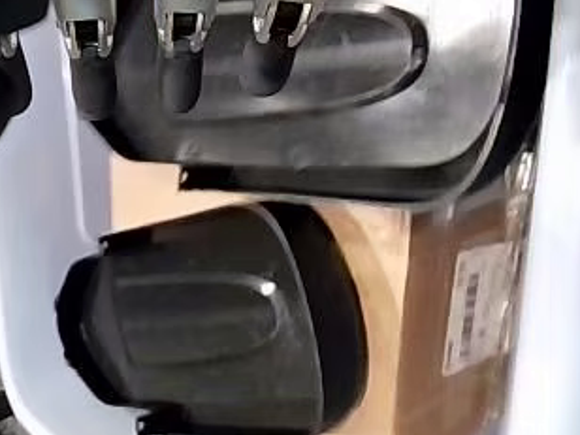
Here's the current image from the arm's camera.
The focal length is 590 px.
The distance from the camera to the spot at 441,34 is 0.285 metres.
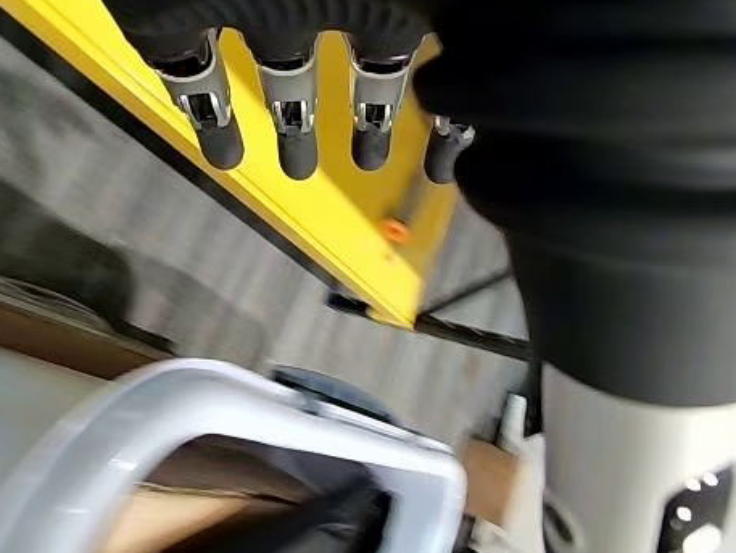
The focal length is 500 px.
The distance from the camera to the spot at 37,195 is 0.476 metres.
